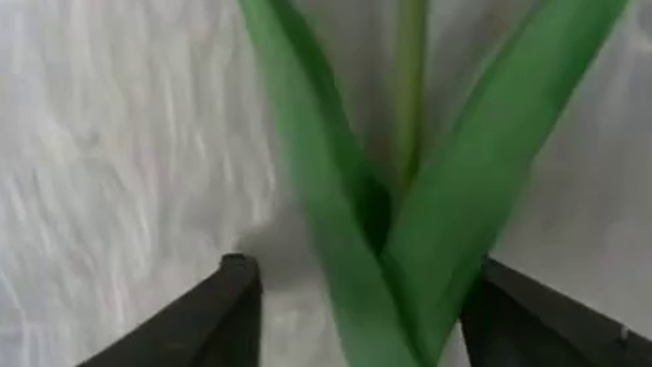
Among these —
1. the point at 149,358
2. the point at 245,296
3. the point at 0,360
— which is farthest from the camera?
the point at 0,360

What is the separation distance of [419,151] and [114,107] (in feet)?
0.164

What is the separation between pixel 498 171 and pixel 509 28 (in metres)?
0.023

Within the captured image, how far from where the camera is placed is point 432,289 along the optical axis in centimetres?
9.4

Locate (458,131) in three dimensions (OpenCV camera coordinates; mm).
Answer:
(19, -8, 87)

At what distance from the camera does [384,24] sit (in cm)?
9.2

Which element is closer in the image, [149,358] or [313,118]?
[149,358]

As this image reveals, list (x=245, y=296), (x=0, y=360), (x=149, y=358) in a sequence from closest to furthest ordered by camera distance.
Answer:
(x=149, y=358)
(x=245, y=296)
(x=0, y=360)

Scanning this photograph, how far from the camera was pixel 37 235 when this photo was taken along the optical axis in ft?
0.333

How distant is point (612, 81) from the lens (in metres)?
0.095

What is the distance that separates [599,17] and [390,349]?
59 millimetres

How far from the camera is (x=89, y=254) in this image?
0.103m

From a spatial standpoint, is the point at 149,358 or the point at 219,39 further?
the point at 219,39

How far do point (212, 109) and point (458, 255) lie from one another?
45mm

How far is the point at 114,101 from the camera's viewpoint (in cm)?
9.6

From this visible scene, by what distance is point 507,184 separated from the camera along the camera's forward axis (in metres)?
0.089

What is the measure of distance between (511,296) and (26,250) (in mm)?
81

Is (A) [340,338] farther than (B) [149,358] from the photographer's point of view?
Yes

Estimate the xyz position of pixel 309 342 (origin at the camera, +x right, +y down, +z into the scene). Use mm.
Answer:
(-3, 29, 108)

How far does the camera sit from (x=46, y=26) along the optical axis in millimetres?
93

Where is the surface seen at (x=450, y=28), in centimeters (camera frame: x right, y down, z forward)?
(1.9, -2.4, 9.2)

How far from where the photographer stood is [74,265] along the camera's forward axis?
0.339 ft

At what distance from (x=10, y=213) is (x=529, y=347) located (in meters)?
0.085
